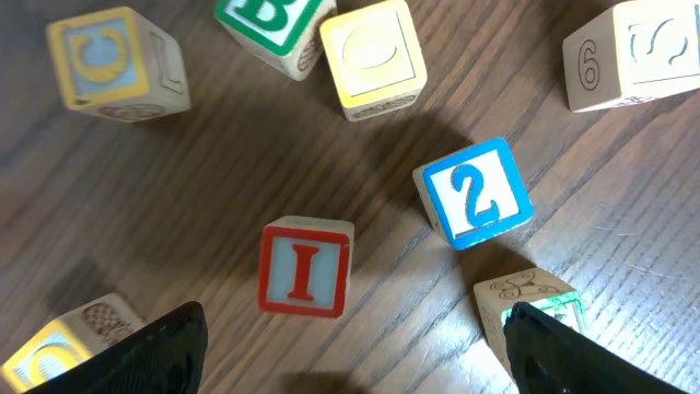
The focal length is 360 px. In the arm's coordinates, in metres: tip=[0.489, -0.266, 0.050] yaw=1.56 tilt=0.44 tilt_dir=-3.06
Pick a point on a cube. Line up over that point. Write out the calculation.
Cube: pixel (307, 242)
Where the gripper would land: (353, 294)
Gap right in the image: about -0.015 m
Gap up in the image: about 0.018 m
Image right, in the arm's axes = (cos(yaw), sin(yaw)) = (cos(1.56), sin(1.56)) = (0.011, 1.000)
Image up, in the arm's axes = (-sin(yaw), cos(yaw)) = (-1.000, 0.011)
Move = gap right * image right + gap up * image up = -0.015 * (0.011, 1.000) + 0.018 * (-1.000, 0.011) = (-0.018, -0.015) m
New position = tip + move = (0.489, -0.266) + (-0.018, -0.015) = (0.471, -0.281) m
Length of the move = sqrt((-0.018)^2 + (-0.015)^2) = 0.023 m
Already lined up (within 0.02 m)? 0.023 >= 0.02, so no
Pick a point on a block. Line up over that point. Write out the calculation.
Block: pixel (117, 56)
Where the gripper would land: (353, 294)
Gap right in the image: about -0.081 m
Gap up in the image: about 0.080 m
Image right, in the arm's axes = (cos(yaw), sin(yaw)) = (cos(1.56), sin(1.56)) = (0.011, 1.000)
Image up, in the arm's axes = (-sin(yaw), cos(yaw)) = (-1.000, 0.011)
Move = gap right * image right + gap up * image up = -0.081 * (0.011, 1.000) + 0.080 * (-1.000, 0.011) = (-0.081, -0.080) m
New position = tip + move = (0.489, -0.266) + (-0.081, -0.080) = (0.408, -0.346) m
Length of the move = sqrt((-0.081)^2 + (-0.080)^2) = 0.114 m
Already lined up (within 0.02 m)? 0.114 >= 0.02, so no
